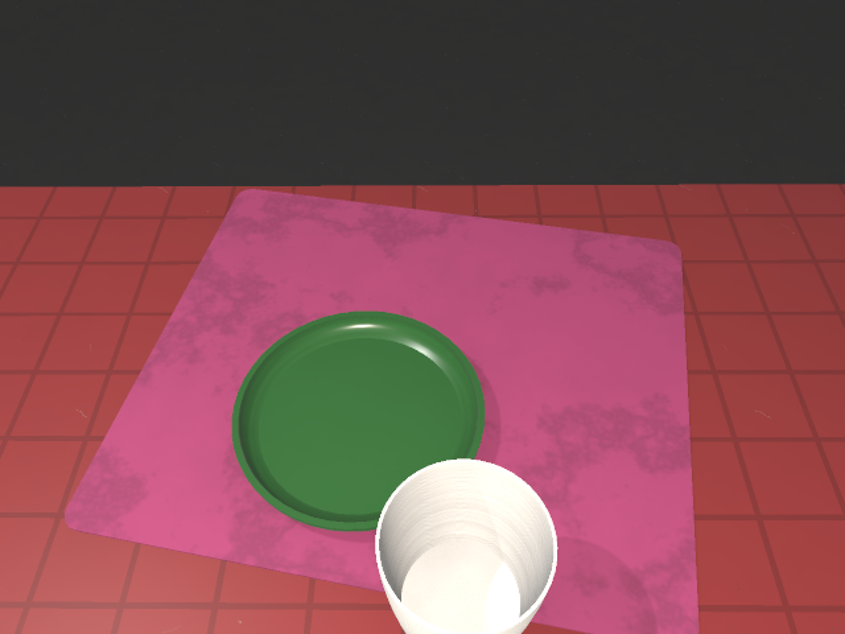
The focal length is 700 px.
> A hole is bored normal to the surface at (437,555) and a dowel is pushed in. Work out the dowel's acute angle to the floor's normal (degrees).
About 1 deg
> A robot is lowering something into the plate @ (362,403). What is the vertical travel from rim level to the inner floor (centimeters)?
About 1.3 centimeters
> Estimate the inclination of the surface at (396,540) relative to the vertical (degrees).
About 5 deg
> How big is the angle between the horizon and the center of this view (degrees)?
About 51 deg
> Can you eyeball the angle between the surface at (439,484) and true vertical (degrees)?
About 3 deg
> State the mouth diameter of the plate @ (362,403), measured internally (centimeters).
About 15.6 centimeters
